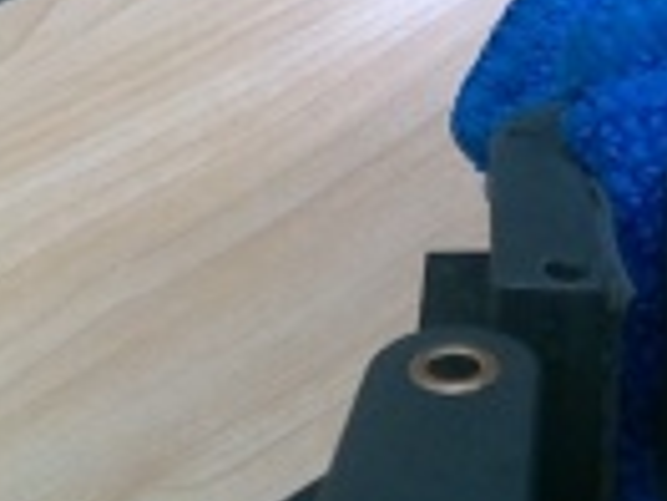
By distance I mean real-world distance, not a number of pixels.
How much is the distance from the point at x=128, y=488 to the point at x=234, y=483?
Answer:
0.9in
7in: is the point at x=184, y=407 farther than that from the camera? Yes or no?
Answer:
Yes
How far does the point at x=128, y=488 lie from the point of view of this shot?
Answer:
10.1in
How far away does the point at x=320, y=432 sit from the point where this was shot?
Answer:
10.2in
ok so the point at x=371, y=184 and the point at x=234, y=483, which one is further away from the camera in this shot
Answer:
The point at x=371, y=184
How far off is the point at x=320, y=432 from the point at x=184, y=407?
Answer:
1.3in
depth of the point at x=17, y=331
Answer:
11.2in
